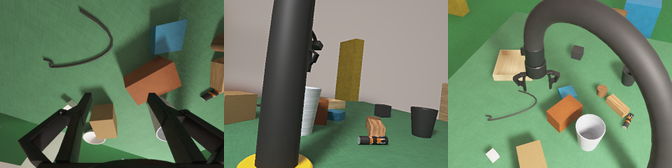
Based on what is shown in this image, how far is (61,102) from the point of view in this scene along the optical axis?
1.024ft

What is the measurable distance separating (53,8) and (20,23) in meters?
0.093

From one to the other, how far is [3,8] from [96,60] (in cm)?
23.0

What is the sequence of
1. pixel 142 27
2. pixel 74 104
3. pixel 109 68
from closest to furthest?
pixel 142 27, pixel 109 68, pixel 74 104

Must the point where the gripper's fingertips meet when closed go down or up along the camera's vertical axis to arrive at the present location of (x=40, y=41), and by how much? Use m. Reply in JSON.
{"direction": "up", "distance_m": 0.130}

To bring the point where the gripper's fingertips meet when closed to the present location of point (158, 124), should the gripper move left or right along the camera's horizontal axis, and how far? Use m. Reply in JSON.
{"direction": "right", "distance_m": 0.108}

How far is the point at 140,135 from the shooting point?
400 millimetres

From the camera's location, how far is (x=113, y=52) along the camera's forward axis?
221 millimetres

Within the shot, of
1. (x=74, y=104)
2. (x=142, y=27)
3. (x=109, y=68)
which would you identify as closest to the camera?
(x=142, y=27)

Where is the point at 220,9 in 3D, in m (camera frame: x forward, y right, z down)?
(0.174, 0.231, -0.159)

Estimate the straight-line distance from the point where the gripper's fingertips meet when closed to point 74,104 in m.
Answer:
0.252

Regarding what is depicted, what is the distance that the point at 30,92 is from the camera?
11.59 inches

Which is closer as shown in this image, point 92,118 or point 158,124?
point 158,124

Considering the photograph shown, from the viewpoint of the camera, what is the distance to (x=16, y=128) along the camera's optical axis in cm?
165.2

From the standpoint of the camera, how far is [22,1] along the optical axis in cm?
17.7

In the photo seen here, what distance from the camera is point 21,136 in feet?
5.870

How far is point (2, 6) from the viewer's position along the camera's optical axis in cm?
18.2

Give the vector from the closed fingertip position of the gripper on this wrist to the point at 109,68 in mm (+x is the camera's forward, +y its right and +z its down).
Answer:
(135, -19, -62)

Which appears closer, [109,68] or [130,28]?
[130,28]

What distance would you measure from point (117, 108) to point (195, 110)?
11.76 inches

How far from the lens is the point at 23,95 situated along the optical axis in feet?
0.995

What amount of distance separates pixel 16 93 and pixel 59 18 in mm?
313

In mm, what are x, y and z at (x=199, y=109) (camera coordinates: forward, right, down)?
(308, 329, 95)

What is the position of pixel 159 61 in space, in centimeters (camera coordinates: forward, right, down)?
(19.6, 11.4, -5.3)

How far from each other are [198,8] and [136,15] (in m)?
0.130

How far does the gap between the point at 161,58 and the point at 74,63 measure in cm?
23.4
